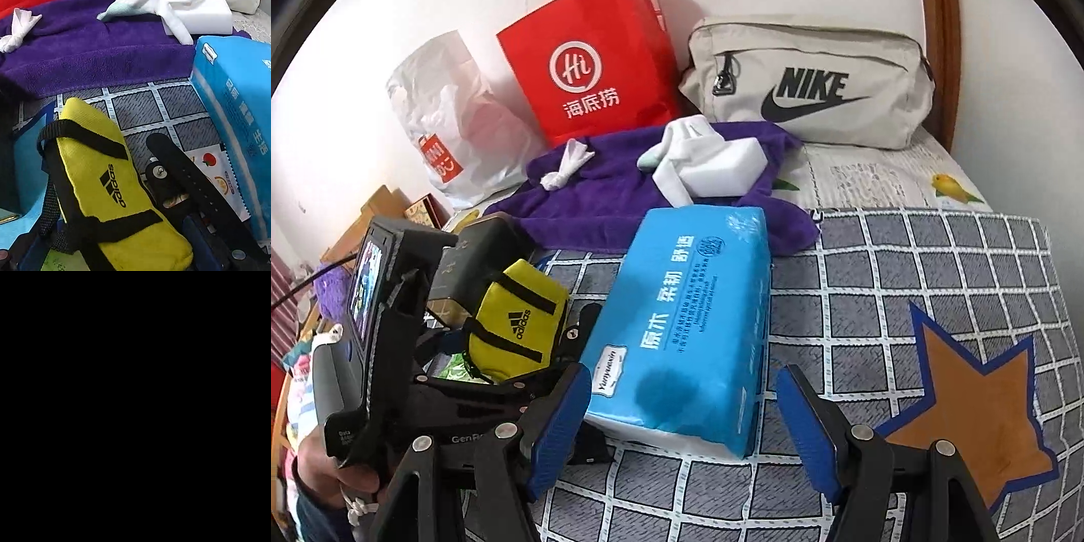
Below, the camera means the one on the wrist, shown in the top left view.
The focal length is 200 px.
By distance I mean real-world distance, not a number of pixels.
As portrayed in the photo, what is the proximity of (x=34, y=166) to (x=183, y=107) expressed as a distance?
0.448 feet

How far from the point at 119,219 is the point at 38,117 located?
130 mm

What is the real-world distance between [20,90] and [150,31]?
169 millimetres

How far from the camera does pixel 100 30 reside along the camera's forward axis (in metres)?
0.23

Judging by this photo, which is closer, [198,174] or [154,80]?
[198,174]

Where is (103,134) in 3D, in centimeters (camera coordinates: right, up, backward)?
(-1.9, 0.1, -11.4)

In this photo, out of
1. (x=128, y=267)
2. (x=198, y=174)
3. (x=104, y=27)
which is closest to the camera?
(x=128, y=267)

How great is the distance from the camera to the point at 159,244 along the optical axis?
7.9 cm

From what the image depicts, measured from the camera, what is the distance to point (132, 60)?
0.17 m

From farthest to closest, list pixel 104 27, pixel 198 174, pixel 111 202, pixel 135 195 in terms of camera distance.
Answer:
1. pixel 104 27
2. pixel 198 174
3. pixel 135 195
4. pixel 111 202

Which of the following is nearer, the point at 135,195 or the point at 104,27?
the point at 135,195

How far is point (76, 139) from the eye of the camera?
0.302 ft

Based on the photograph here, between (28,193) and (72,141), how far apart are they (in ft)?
0.26

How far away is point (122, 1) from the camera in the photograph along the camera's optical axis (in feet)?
0.70

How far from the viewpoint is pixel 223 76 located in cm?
12.7

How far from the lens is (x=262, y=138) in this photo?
97mm

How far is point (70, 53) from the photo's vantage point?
0.21 meters

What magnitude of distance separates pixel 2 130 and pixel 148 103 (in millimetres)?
127

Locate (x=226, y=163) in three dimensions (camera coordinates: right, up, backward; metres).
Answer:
(0.072, -0.020, -0.143)

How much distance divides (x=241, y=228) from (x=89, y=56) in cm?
17.7

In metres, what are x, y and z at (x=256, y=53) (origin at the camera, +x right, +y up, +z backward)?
(0.098, 0.070, -0.129)

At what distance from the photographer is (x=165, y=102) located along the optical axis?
174 mm

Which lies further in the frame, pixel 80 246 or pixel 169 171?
pixel 169 171
